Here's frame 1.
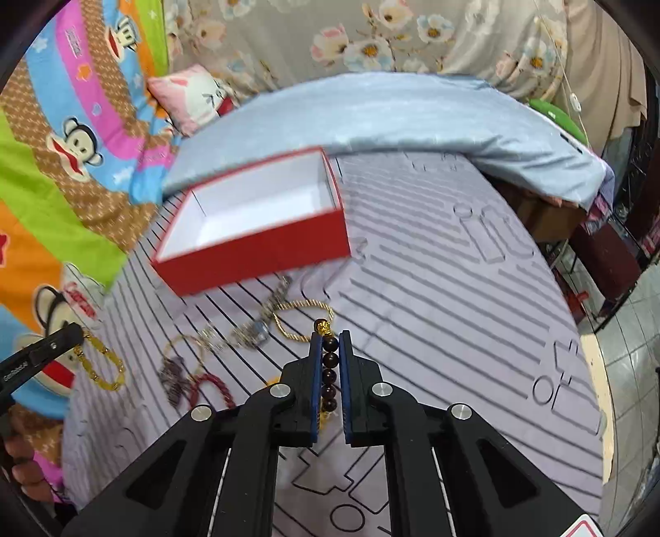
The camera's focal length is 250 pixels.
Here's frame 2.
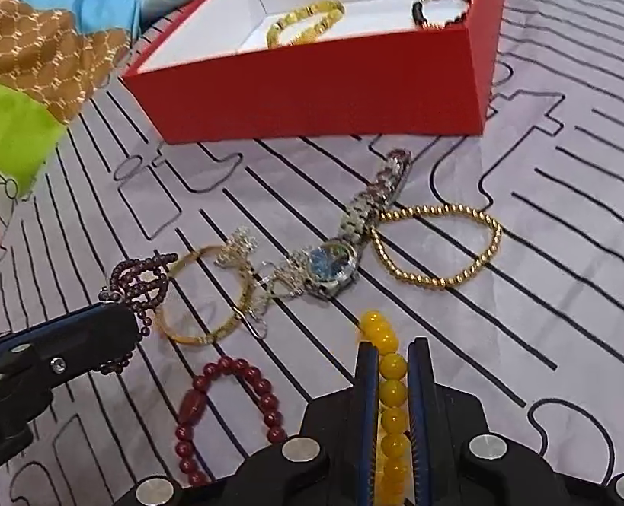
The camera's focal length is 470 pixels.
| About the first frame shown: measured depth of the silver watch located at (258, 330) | 23.7 cm. |
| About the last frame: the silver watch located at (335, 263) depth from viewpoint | 21.5 cm. |
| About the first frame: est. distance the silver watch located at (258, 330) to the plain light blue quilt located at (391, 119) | 52.7 cm. |
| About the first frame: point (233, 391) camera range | 20.7 cm. |
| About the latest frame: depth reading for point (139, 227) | 29.3 cm. |
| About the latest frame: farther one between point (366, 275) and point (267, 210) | Point (267, 210). |
